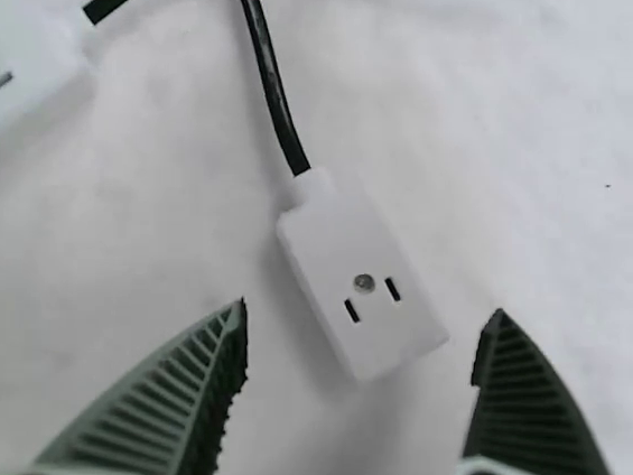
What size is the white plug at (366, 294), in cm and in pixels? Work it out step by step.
Physical size ≈ 5.7 cm
Edge pixels: (302, 173), (402, 362)
Size in pixels = √((402 − 302)² + (362 − 173)²) = 214 px
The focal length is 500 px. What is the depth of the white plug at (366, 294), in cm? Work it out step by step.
Depth = focal length × physical size ÷ size in pixels = 500 × 5.7 ÷ 214 = 13.3 cm
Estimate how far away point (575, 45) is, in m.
0.15
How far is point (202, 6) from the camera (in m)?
0.15
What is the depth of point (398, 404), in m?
0.16
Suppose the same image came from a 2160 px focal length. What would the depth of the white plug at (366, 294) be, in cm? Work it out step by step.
Depth = focal length × physical size ÷ size in pixels = 2160 × 5.7 ÷ 214 = 57.5 cm
